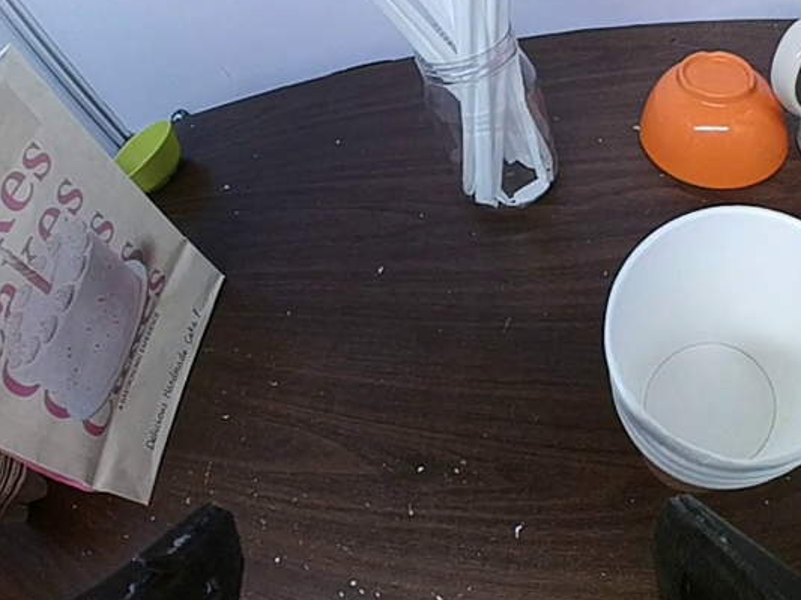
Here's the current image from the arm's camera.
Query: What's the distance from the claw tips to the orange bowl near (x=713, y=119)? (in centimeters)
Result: roughly 30.7 cm
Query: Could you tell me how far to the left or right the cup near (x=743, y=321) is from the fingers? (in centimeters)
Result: Probably 12.5 cm to the right.
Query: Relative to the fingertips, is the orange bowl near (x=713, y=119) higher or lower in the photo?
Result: The orange bowl near (x=713, y=119) is higher in the photo.
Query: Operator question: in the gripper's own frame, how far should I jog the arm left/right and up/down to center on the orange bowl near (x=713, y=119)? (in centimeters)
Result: Shift 17.8 cm to the right and 5.9 cm up.
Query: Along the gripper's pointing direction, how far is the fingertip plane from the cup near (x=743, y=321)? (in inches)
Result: 3.9 in in the pointing direction.
